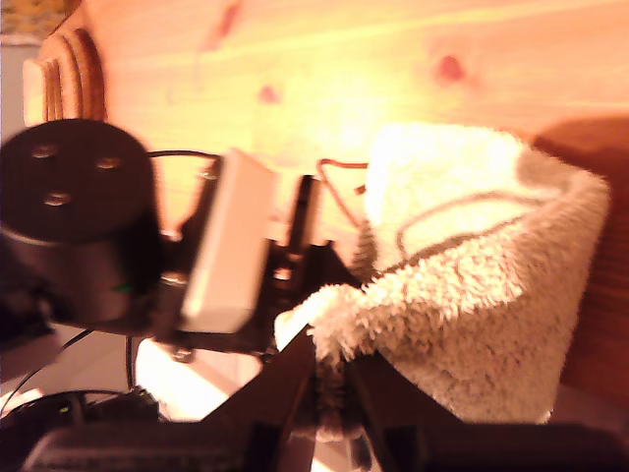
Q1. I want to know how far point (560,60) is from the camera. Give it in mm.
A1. 206

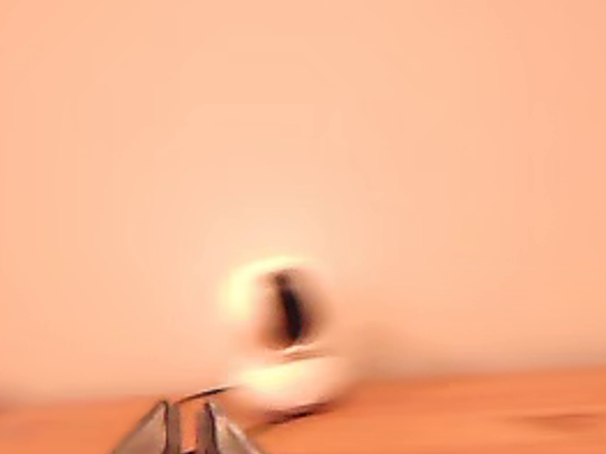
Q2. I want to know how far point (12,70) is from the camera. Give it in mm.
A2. 898

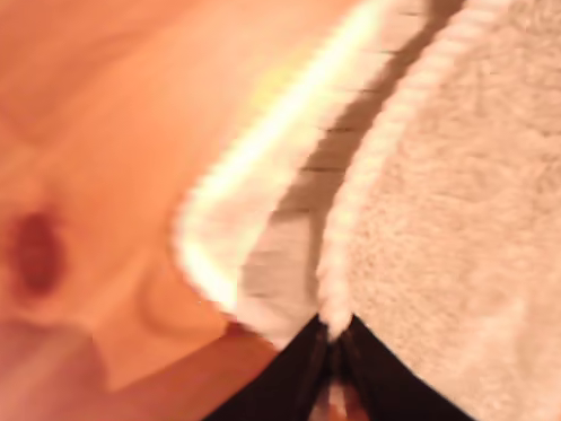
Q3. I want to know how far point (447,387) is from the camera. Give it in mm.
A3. 189

